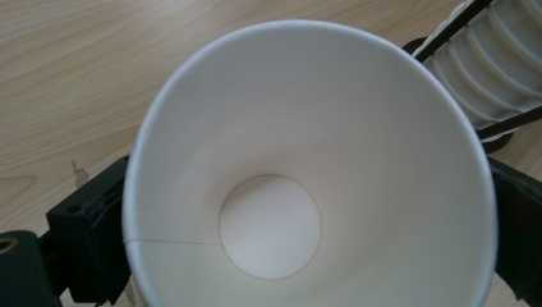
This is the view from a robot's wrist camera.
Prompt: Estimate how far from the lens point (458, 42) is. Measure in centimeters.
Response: Maybe 16.5 cm.

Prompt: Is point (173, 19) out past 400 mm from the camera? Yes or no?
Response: no

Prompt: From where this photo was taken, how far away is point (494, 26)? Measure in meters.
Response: It's about 0.143 m away.

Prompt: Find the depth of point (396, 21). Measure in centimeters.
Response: Looks like 25.7 cm.

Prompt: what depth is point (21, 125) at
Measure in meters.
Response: Roughly 0.162 m from the viewpoint.

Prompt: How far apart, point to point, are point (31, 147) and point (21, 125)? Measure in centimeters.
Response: Around 1.6 cm.

